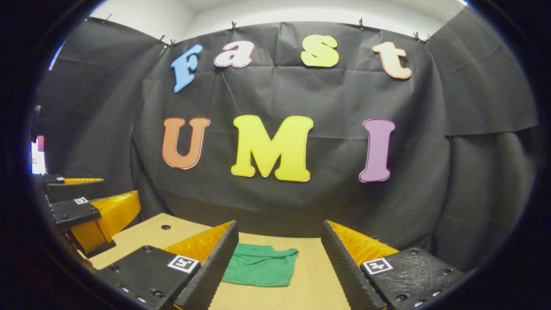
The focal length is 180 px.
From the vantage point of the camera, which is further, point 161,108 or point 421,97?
point 161,108

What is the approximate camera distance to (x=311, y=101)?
0.715 metres

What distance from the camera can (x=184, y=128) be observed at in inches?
31.25

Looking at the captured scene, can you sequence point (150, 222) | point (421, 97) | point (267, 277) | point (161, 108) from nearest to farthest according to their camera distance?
point (267, 277), point (421, 97), point (150, 222), point (161, 108)

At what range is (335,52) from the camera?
0.701 metres

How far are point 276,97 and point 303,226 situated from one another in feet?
2.280

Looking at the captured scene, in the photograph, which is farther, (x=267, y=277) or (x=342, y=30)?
(x=342, y=30)

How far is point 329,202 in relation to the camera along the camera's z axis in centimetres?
69.3

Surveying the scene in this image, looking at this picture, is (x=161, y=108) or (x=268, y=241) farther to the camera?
(x=161, y=108)

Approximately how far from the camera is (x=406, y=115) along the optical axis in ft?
2.004

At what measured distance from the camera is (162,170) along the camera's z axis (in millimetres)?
795

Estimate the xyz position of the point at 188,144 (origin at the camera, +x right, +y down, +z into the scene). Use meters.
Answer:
(-0.442, -0.059, 0.785)

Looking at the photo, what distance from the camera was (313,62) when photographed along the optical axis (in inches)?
28.40

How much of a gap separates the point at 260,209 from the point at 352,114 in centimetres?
63.2

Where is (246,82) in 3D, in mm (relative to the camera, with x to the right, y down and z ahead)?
(-146, -400, 757)

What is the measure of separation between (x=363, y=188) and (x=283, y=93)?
0.610 metres

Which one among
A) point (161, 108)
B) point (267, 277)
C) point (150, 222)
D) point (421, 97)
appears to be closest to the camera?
point (267, 277)

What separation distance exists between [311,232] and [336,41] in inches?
45.25

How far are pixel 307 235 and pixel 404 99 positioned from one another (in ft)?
2.943

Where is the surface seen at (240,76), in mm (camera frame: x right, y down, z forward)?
(-177, -447, 761)

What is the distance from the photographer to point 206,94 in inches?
31.11

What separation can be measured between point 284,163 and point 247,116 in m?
0.293

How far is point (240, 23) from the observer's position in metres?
0.820
